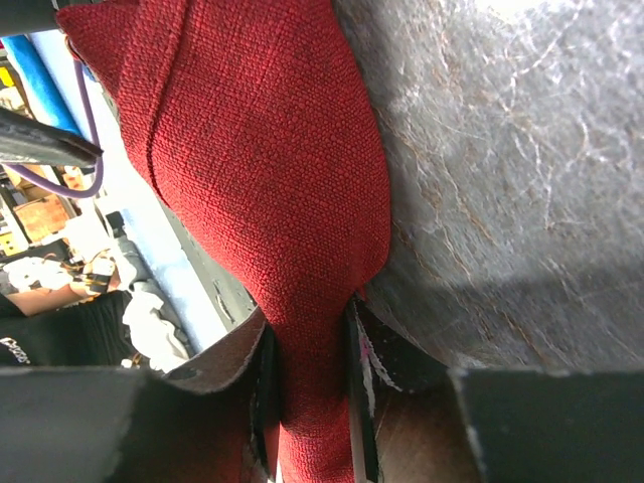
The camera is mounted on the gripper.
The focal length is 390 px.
The z-distance from the camera to the surface at (313, 270) is 4 in.
Along the camera's viewing axis, the surface at (208, 157) is 4 in out.
The range from the camera to the surface at (406, 174) is 4 in.
Seen from the camera, the surface at (465, 212) lies at a depth of 4 in.
The camera sees the surface at (103, 359) at a depth of 39 in.
In this image, the depth of the surface at (245, 25) is roughly 3 in.
The camera depth at the surface at (73, 116) is 25 in.
